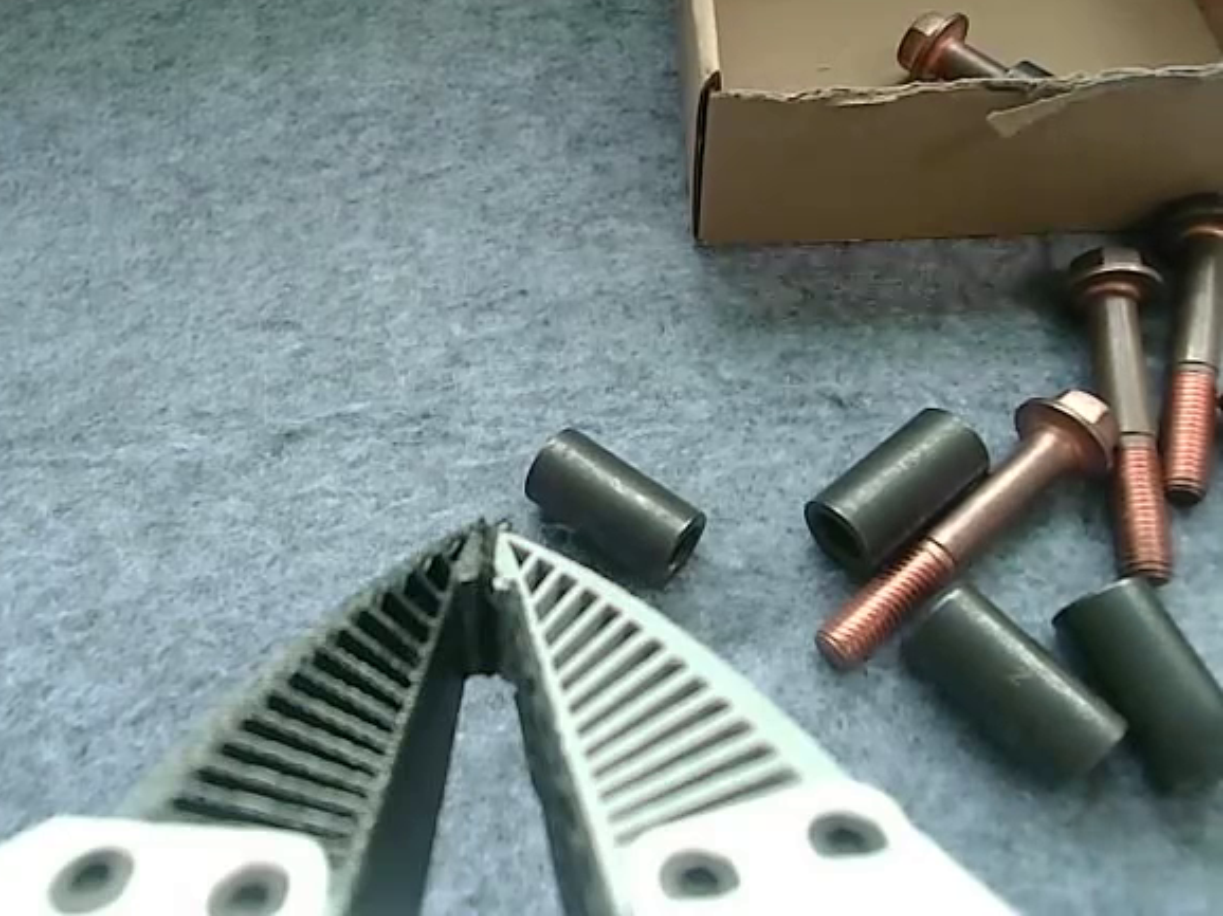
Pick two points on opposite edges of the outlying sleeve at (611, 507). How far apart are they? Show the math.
True span ≈ 1.9 cm
Edge pixels: (587, 546), (636, 469)
Span in the image = √((636 - 587)² + (546 - 469)²) = 91 px
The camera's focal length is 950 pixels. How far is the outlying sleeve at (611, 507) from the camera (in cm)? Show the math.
Distance from the camera = focal length · true span / span in the image = 950 · 1.9 / 91 = 19.8 cm
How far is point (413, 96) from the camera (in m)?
0.284
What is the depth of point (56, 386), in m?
0.238
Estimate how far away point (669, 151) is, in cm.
26.2
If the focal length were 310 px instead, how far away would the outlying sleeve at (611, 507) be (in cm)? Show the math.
Distance from the camera = focal length · true span / span in the image = 310 · 1.9 / 91 = 6.5 cm
